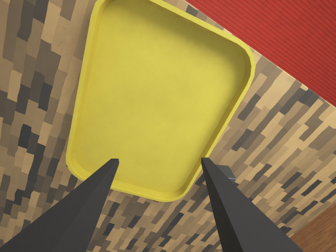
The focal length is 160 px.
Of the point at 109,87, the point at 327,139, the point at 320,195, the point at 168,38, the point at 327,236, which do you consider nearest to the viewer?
the point at 168,38

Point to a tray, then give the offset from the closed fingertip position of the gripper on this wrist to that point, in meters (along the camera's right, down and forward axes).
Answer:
(154, 96), offset (-0.014, -0.077, 0.097)

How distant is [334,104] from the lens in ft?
3.823

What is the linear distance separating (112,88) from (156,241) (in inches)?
14.65

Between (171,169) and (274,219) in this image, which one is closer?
(171,169)

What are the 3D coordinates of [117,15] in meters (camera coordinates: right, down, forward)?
(-0.064, -0.139, 0.201)

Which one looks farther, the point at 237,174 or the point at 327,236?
the point at 327,236

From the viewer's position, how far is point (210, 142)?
0.267 meters

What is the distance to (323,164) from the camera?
311 mm

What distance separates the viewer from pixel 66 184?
30.8 cm

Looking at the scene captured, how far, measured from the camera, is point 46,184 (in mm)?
307

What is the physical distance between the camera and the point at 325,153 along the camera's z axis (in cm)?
30.1

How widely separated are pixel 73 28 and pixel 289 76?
1.031 ft

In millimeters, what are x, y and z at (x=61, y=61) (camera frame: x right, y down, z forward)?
(-149, -90, 222)

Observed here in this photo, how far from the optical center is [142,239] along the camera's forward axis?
0.382 m

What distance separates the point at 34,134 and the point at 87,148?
86 millimetres

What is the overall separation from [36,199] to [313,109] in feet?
1.771

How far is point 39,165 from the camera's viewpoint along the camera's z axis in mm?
288
